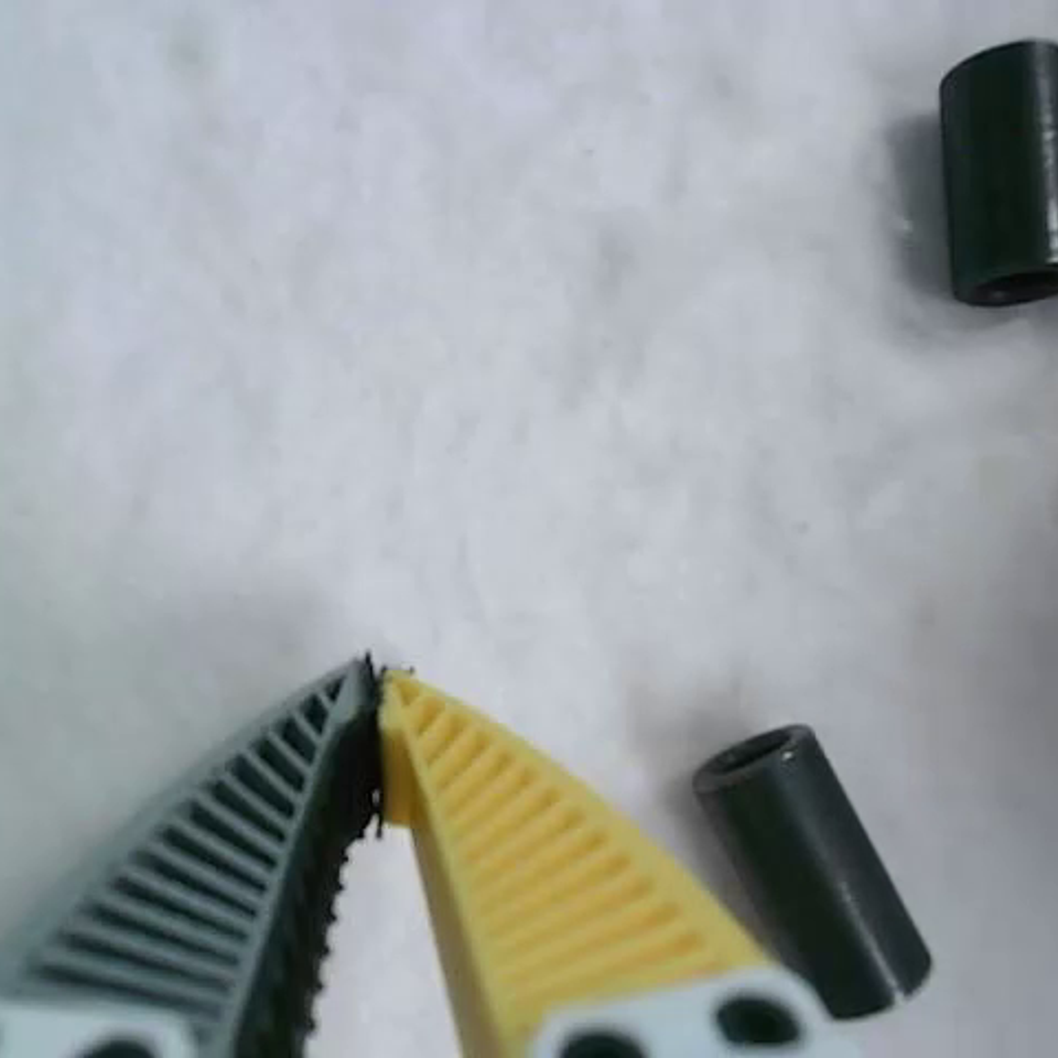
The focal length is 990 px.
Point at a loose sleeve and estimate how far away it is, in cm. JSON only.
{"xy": [814, 871], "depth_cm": 12.8}
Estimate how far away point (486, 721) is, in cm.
11.5
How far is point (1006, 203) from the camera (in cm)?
14.4
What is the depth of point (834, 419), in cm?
15.1
